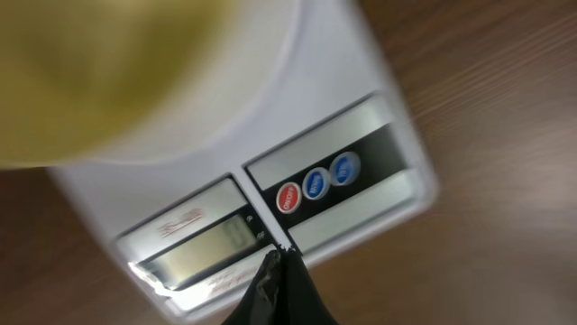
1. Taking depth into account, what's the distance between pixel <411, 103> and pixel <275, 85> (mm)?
71
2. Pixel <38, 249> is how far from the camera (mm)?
170
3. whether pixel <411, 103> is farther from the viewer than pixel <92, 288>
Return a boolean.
false
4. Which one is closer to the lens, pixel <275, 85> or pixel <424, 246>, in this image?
pixel <275, 85>
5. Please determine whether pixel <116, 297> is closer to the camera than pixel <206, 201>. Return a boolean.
false
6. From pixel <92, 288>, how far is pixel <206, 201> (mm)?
102
